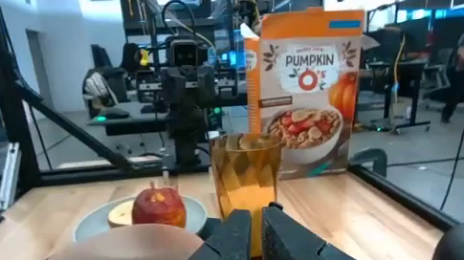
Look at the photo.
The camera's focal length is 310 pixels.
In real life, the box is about 32.8 cm long.
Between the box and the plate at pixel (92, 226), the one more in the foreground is the plate.
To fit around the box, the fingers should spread 22.1 cm.
